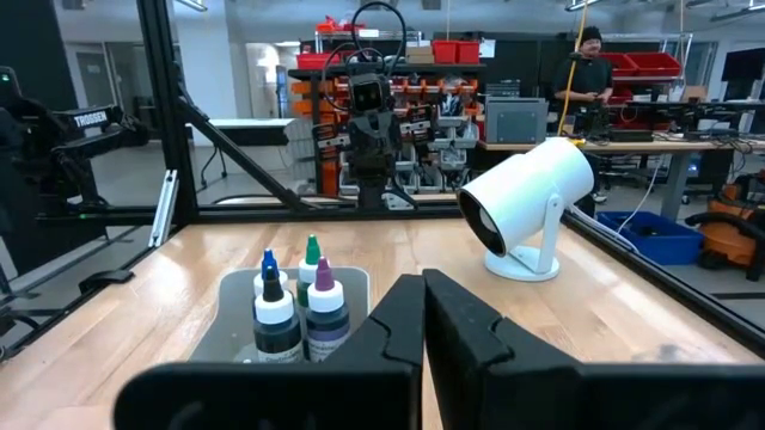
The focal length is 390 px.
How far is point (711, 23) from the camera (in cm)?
374.9
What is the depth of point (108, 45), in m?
3.936
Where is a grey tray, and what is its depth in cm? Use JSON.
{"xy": [227, 344], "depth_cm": 38.4}
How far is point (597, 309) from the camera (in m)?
0.449
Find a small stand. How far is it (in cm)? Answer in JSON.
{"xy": [530, 264], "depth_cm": 52.8}
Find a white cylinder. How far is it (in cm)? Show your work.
Pixel: (503, 198)
Opposite edges: (472, 228), (581, 153)
Size in pixels = sqrt((581 - 472)^2 + (228 - 153)^2) = 132 px
True size ≈ 17.0 cm
Distance = focal length * true size / size in pixels = 390 * 17.0 / 132 = 50.2 cm
